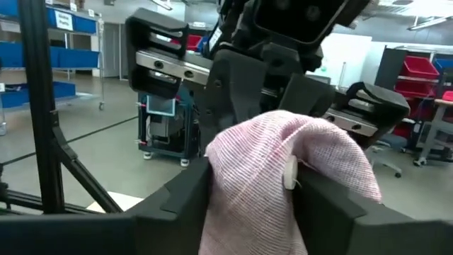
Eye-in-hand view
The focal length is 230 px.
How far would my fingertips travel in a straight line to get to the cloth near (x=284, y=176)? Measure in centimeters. About 2.6cm.
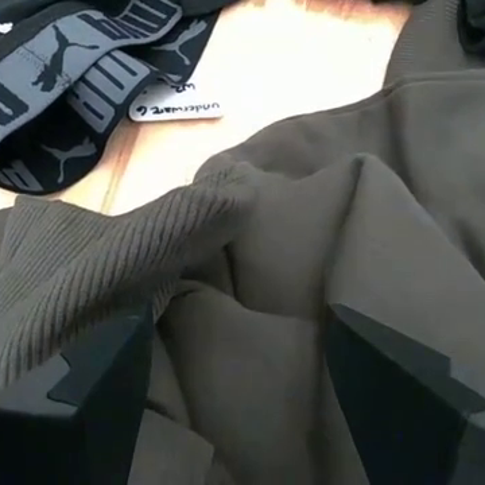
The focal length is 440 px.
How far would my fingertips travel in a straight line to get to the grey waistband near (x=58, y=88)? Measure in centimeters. About 14.3cm.
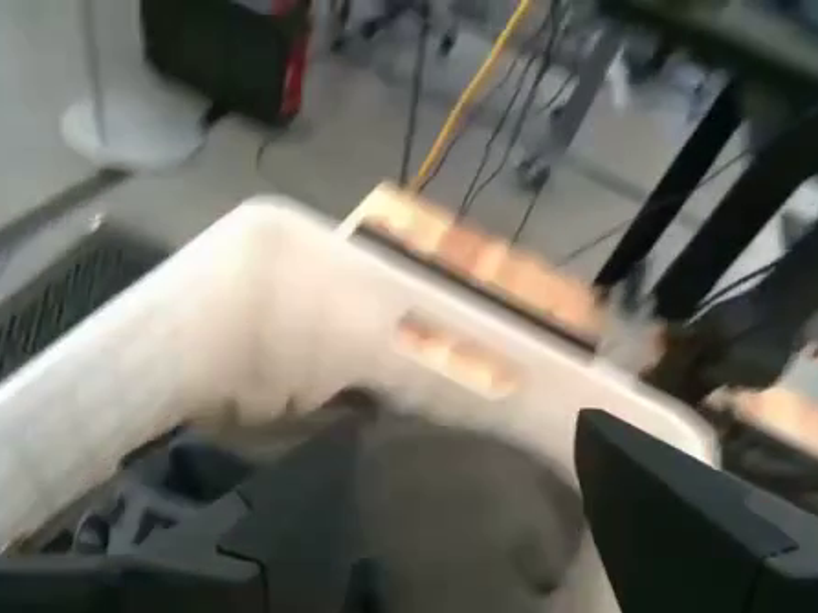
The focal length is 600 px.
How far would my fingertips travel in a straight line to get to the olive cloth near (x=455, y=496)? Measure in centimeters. About 19.8cm.
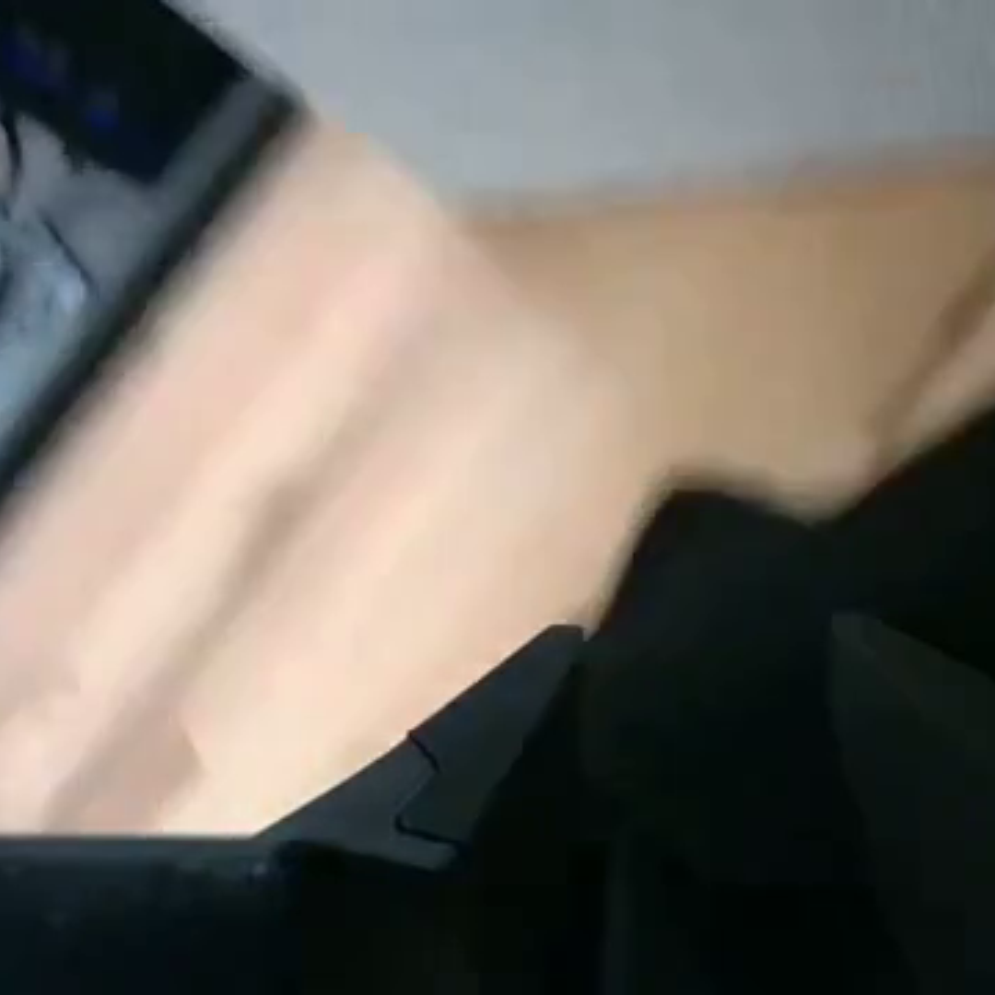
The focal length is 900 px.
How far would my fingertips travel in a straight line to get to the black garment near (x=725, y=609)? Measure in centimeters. About 7.1cm.
